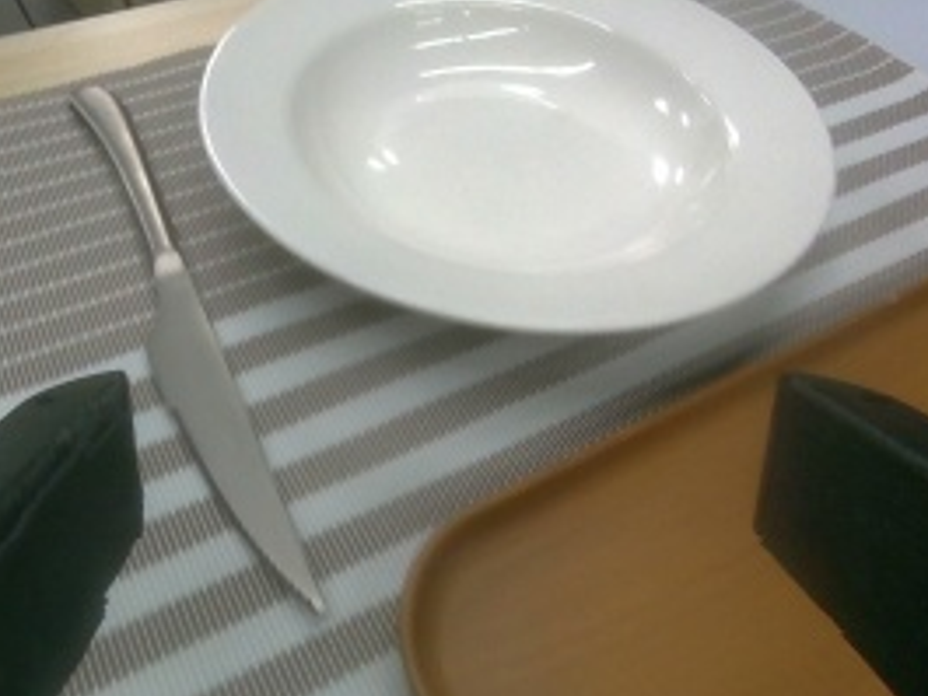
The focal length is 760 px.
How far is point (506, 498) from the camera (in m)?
0.19
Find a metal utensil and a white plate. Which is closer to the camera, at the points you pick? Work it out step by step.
Metal utensil: at (187, 358), depth ≈ 22.4 cm
White plate: at (506, 134), depth ≈ 29.2 cm
Comparison: 22.4 < 29.2
Closer to the camera: metal utensil
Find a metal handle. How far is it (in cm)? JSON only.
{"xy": [99, 106], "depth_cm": 29.2}
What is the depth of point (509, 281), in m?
0.21
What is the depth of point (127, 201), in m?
0.27
